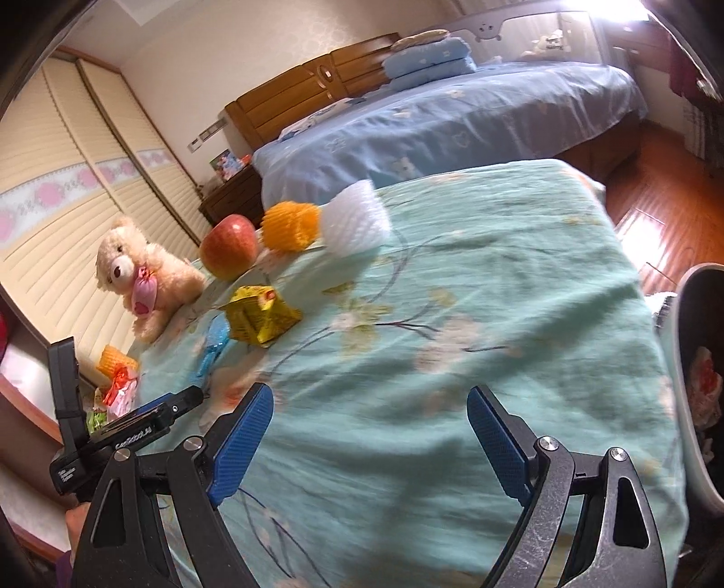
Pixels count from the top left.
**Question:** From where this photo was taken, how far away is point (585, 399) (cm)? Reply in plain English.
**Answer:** Point (585, 399) has a depth from the camera of 9.8 cm.

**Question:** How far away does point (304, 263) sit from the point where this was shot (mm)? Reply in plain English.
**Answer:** The depth of point (304, 263) is 295 mm.

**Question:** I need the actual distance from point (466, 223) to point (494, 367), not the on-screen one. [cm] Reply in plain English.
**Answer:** The real-world distance between point (466, 223) and point (494, 367) is approximately 13.8 cm.

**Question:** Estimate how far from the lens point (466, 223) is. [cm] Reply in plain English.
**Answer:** Point (466, 223) lies at roughly 22.0 cm from the camera.

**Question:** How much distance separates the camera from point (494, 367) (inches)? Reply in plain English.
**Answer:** The estimated depth of point (494, 367) from the camera is 5.2 in.

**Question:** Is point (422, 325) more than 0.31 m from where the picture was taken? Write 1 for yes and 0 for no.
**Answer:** 0

